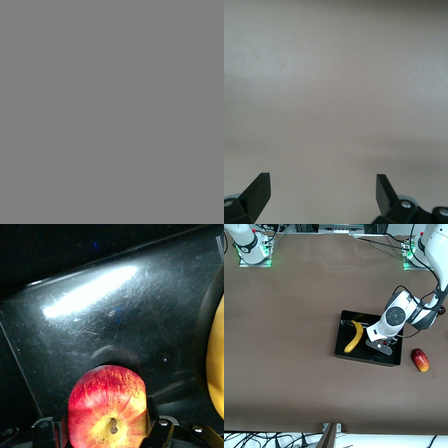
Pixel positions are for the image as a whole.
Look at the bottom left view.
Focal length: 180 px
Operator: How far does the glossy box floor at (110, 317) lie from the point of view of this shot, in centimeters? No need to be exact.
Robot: Depth: 18 centimeters.
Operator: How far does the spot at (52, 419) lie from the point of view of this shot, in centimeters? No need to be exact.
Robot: Depth: 12 centimeters.
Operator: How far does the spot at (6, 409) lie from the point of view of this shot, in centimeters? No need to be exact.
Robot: Depth: 16 centimeters.
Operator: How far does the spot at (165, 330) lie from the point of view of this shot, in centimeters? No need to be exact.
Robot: Depth: 18 centimeters.
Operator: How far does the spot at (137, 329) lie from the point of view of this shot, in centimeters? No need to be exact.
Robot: Depth: 18 centimeters.
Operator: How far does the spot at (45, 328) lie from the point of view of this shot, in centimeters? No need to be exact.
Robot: Depth: 19 centimeters.
